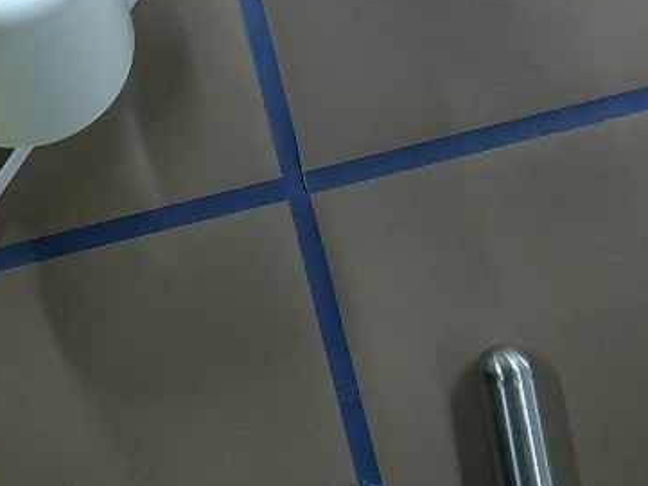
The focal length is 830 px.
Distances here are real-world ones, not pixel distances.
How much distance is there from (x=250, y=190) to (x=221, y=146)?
0.023 metres

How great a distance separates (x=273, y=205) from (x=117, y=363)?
94 mm

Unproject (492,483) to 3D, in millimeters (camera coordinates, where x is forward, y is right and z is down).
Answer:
(361, 70, 100)

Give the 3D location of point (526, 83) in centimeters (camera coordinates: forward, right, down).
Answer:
(35.1, 8.5, -6.7)

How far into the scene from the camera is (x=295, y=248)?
35.3 centimetres

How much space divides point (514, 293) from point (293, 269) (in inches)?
3.67

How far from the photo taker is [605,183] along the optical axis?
35.4cm

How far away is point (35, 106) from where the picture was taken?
23.7 centimetres

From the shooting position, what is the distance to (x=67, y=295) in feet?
1.153

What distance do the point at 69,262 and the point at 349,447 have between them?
0.464 ft

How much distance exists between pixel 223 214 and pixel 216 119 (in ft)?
0.132

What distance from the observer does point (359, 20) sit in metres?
0.347

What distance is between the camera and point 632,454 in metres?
0.362

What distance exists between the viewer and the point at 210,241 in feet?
1.153

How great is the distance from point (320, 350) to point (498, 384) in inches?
2.89

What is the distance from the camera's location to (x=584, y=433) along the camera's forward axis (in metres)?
0.361

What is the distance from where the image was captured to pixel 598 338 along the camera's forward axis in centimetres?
35.8

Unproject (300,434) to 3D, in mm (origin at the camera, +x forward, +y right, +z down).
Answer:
(358, -10, 81)
